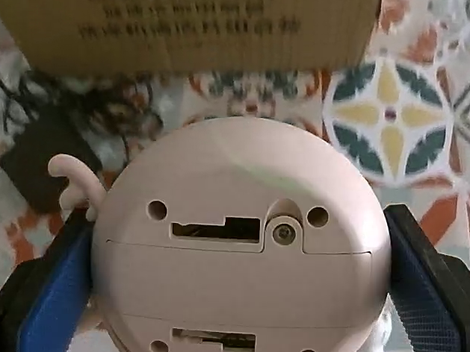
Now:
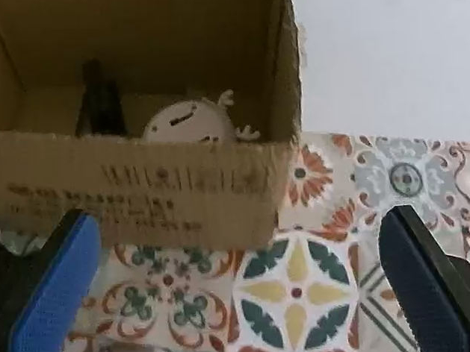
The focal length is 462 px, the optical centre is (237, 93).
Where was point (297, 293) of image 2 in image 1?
[390, 115]
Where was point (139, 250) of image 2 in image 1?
[216, 80]
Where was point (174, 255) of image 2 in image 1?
[256, 81]
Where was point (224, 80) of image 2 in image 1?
out of view
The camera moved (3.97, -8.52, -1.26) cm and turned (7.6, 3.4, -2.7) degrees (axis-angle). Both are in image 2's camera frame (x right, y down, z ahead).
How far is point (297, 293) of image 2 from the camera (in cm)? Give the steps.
Match in image 1: (390, 115)
Lens distortion: too large to triangulate
Depth by eye ≈ 30.5 cm
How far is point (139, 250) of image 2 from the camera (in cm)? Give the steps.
Match in image 1: (216, 80)
Lens distortion: too large to triangulate
Depth by eye ≈ 32.1 cm
